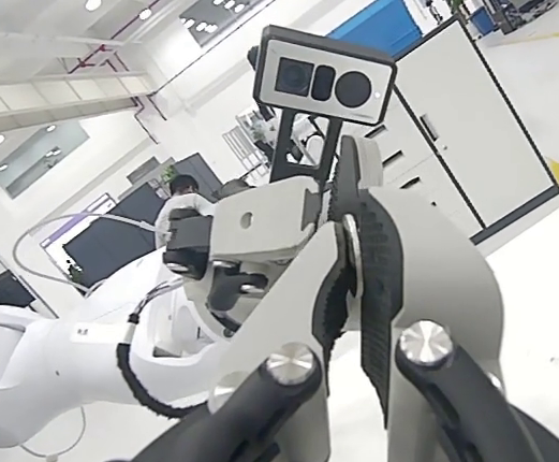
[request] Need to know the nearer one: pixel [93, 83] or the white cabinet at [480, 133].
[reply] The white cabinet at [480, 133].
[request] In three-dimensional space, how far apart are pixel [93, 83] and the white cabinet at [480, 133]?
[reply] 5.79 m.
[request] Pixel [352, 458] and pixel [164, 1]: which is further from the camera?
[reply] Pixel [164, 1].
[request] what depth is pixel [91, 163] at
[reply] 6.49 m.
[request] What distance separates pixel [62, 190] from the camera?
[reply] 6.51 m.
